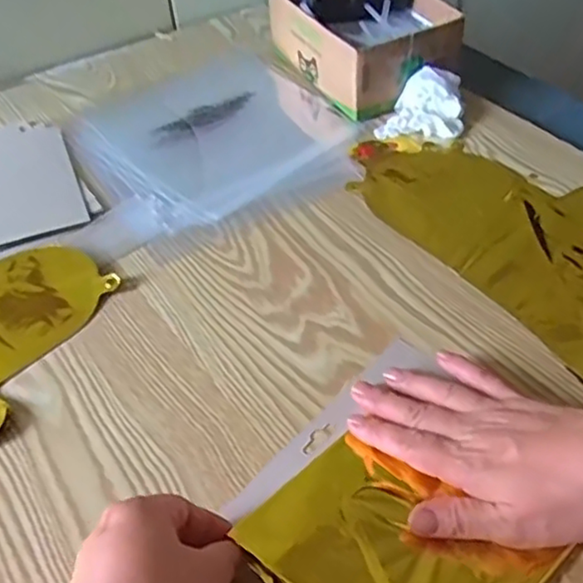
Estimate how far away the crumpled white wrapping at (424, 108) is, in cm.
61.2
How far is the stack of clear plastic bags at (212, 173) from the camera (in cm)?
62.4
